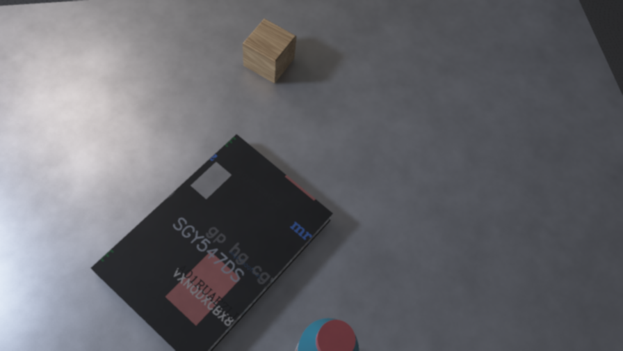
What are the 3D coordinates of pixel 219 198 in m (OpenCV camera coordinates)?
(-0.103, 0.026, 0.639)

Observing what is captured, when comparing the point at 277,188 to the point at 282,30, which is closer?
the point at 277,188

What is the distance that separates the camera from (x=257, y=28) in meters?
0.713

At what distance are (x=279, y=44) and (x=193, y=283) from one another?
0.307 metres

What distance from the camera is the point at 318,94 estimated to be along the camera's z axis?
0.737 m

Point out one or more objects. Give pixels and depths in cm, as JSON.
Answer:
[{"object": "cube", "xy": [269, 50], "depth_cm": 70.0}, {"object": "book", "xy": [213, 247], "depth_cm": 61.5}]

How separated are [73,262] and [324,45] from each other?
16.34 inches

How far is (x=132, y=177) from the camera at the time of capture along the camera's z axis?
0.666 metres

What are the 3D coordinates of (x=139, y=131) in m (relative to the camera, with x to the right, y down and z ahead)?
(-0.209, -0.053, 0.692)

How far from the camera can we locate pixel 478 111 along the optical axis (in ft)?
2.455

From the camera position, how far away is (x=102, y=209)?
0.646 m

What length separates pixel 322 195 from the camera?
0.677 m

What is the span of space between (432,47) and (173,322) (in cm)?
49.4

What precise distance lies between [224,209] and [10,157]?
0.862ft

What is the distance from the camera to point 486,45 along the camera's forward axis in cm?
79.6

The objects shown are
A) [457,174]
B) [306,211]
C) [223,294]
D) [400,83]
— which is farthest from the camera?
[400,83]

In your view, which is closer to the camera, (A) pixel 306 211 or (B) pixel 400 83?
(A) pixel 306 211

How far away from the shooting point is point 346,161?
699mm
